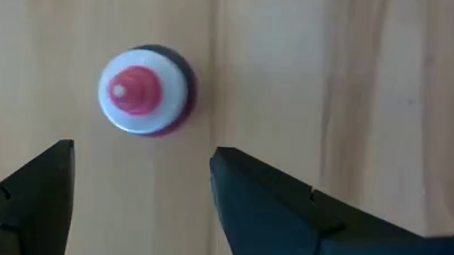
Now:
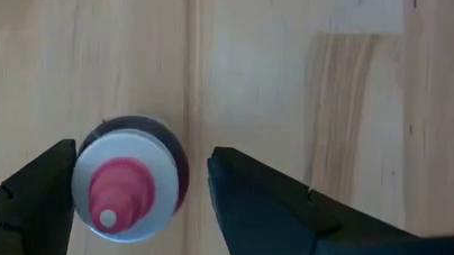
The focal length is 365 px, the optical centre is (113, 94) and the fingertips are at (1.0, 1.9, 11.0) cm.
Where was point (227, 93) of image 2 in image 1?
[250, 40]
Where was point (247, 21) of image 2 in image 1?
out of view
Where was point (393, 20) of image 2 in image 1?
out of view
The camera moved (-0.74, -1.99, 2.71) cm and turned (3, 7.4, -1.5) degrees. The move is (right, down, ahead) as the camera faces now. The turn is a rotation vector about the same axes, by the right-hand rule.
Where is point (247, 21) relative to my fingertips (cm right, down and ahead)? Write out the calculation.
Match in image 1: out of view, so can't triangulate
Depth ≈ 17.9 cm
Right of the camera = (x − centre x) × depth / focal length = (247 − 113) × 17.9 / 365 = 6.6 cm
Down from the camera = (y − centre y) × depth / focal length = (21 − 94) × 17.9 / 365 = -3.6 cm
Offset = (right, down, depth) − fingertips = (6.6, -3.6, 17.9) − (1.0, 1.9, 11.0) = (5.6, -5.5, 6.9) cm
Between the fingers? no
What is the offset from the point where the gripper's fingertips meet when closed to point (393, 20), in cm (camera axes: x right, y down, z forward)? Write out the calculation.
Match in image 1: out of view, so can't triangulate
Depth ≈ 17.0 cm
Right of the camera ≈ 13.3 cm
Down from the camera ≈ -3.5 cm
Offset = (right, down, depth) − fingertips = (13.3, -3.5, 17.0) − (1.0, 1.9, 11.0) = (12.3, -5.4, 6.0) cm
Between the fingers? no
